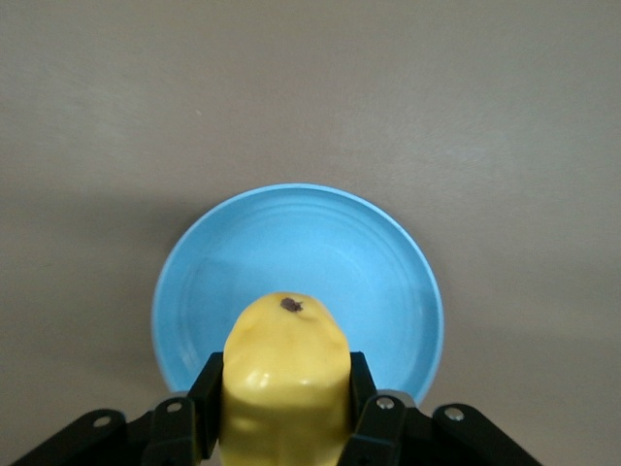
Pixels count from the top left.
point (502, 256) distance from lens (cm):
26.5
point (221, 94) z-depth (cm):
25.9
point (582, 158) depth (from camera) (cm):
25.5
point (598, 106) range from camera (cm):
25.1
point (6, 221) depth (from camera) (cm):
27.5
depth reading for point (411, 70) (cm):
25.2
